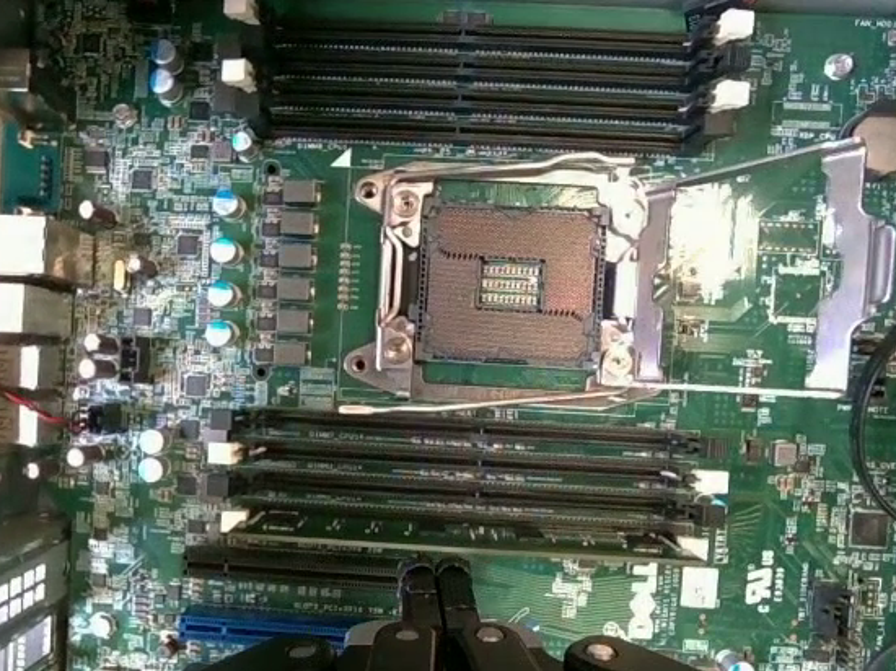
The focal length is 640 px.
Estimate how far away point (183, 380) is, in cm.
21.4
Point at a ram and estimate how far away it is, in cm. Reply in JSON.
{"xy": [520, 525], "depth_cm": 20.9}
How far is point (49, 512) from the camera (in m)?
0.216
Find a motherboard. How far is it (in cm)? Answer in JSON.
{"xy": [781, 556], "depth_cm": 20.7}
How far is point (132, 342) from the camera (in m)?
0.203
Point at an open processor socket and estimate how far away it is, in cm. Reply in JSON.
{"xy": [512, 284], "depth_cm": 20.6}
